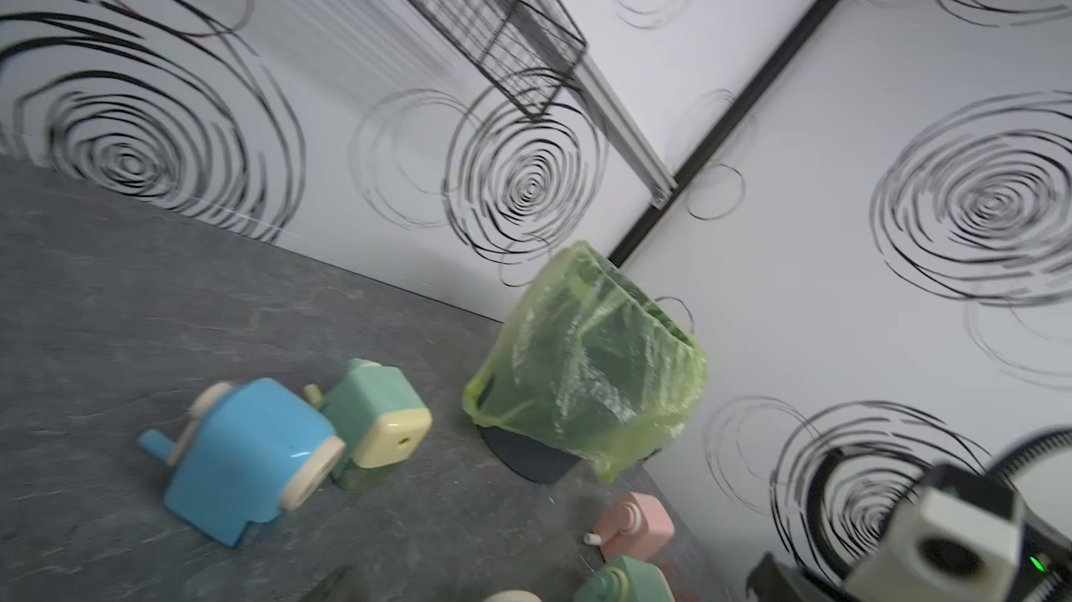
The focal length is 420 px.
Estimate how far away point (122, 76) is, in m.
0.390
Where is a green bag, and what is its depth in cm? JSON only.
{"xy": [591, 377], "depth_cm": 41.5}
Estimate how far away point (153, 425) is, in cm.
28.1
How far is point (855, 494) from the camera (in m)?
0.670
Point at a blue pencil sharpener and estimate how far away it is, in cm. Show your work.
Location: (256, 452)
Opposite edges: (199, 396), (282, 513)
Size in pixels = √((282 - 199)² + (513 - 396)²) = 143 px
Physical size ≈ 8.0 cm
Distance = focal length × physical size / size in pixels = 420 × 8.0 / 143 = 23.5 cm
